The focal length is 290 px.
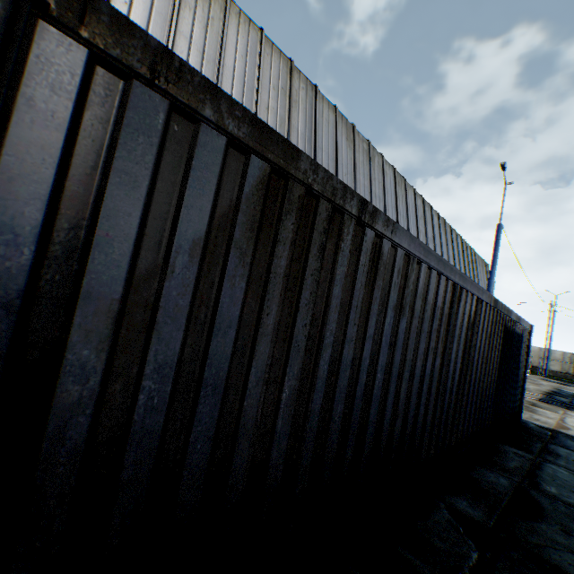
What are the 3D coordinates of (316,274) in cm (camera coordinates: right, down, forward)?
(20, -8, 200)

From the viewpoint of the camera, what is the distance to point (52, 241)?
1.04 meters

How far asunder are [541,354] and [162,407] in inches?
2141

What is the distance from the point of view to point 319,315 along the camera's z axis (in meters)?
2.09

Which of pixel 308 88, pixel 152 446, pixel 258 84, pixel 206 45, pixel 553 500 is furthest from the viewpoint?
pixel 308 88

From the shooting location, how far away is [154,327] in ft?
4.24

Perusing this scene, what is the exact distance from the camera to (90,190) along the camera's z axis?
1107 mm

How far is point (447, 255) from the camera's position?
72.6ft

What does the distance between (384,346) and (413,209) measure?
18115mm

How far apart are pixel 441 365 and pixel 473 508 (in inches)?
70.6

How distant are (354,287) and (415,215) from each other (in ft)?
60.5

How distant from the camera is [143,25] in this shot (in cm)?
697

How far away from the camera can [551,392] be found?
1894cm

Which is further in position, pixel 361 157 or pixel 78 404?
pixel 361 157

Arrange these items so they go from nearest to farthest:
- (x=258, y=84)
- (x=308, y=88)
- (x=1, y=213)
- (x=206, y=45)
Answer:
(x=1, y=213), (x=206, y=45), (x=258, y=84), (x=308, y=88)

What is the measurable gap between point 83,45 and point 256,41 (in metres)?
11.6

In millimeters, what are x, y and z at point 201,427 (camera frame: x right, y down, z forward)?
(-445, 729, 1491)

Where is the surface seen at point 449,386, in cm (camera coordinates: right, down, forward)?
(235, 143, 415)

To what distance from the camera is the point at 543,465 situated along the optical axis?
5.59 meters

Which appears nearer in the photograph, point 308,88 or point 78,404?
point 78,404

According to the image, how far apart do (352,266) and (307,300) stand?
585mm

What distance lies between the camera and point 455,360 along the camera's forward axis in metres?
4.28

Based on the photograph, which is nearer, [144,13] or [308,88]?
[144,13]
